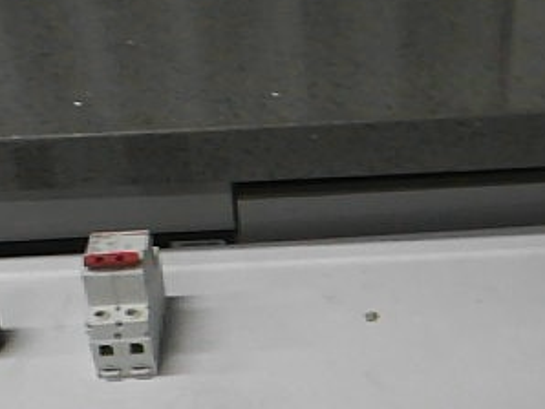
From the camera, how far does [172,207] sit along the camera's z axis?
0.624 m

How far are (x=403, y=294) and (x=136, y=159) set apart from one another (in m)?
0.195

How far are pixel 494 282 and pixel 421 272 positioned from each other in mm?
48

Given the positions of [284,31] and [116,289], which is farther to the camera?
[284,31]

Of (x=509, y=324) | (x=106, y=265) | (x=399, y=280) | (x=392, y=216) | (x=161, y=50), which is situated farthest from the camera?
(x=161, y=50)

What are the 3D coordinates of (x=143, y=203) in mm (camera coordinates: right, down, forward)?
(-89, 0, 621)

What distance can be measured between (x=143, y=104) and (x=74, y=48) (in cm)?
12.9

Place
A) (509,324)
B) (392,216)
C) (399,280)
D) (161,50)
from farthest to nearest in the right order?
1. (161,50)
2. (392,216)
3. (399,280)
4. (509,324)

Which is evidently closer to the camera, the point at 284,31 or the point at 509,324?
the point at 509,324

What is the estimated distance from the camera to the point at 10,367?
1.763 ft

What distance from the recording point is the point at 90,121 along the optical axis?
0.597 metres

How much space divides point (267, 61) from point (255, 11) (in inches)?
4.14

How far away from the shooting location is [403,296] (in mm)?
579

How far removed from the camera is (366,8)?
29.69 inches

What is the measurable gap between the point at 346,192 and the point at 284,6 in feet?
0.701

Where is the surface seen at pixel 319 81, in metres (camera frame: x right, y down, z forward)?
(0.032, -0.085, 0.633)

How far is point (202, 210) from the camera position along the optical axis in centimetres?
62.7

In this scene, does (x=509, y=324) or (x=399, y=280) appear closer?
(x=509, y=324)

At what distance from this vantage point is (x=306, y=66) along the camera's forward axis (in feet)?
2.153

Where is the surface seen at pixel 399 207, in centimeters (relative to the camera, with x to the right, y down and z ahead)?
(8.9, 0.2, 63.5)

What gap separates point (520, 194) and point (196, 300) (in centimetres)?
23.7

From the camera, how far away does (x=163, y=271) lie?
617 mm

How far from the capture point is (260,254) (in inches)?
24.80
